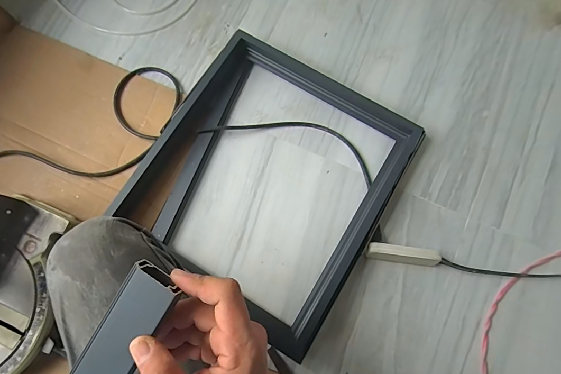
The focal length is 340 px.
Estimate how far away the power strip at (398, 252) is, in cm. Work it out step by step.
Edge pixels: (366, 249), (441, 260)
True size ≈ 16.1 cm
Apparent size = √((441 − 366)² + (260 − 249)²) = 76 px
Depth = focal length × true size / apparent size = 340 × 16.1 / 76 = 72.0 cm
